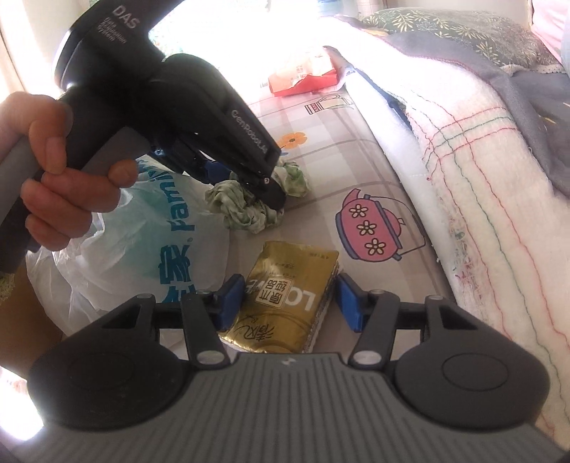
So which is further, the spot at pixel (440, 281) or the spot at pixel (186, 282)? Answer: the spot at pixel (186, 282)
Find the distance between the spot at pixel (270, 111) and the camera. Answer: about 16.2 inches
which one is more distant the spot at pixel (162, 271) or the spot at pixel (462, 40) Answer: the spot at pixel (462, 40)
What is the depth value of the spot at pixel (402, 421)? Answer: about 1.4 inches
What's the depth to the spot at pixel (316, 310)? Answer: about 4.6 inches
